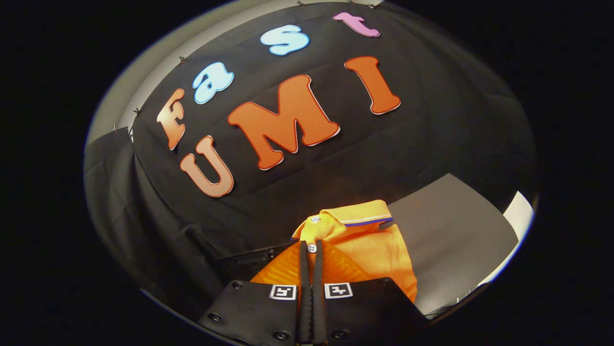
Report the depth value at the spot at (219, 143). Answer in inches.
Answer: Its depth is about 22.6 in.
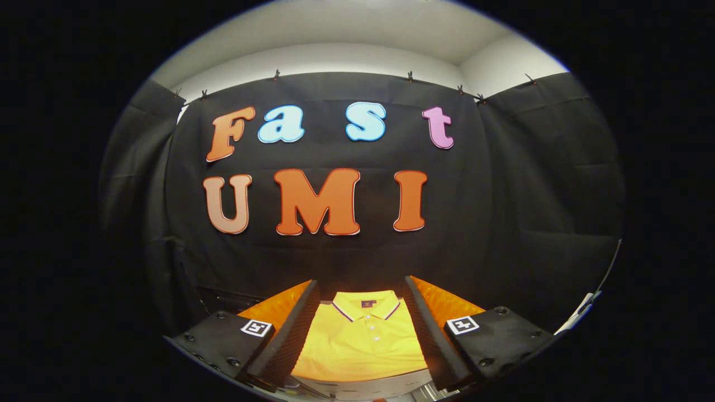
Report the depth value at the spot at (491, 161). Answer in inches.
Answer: Its depth is about 38.9 in.
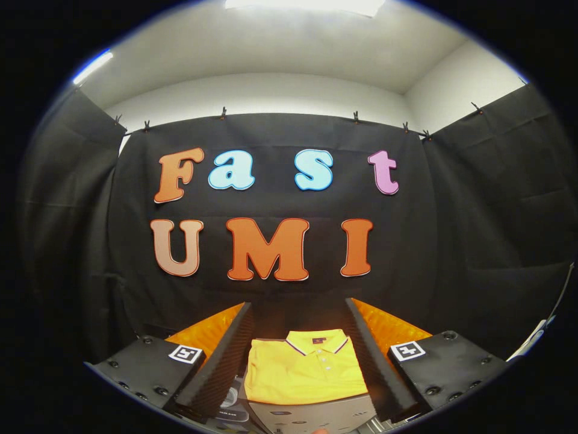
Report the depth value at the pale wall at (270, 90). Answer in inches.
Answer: Its depth is about 54.6 in.
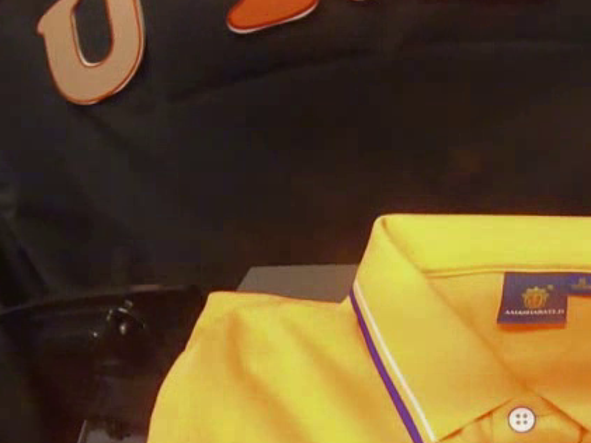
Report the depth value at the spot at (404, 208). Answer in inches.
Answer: Its depth is about 24.5 in.
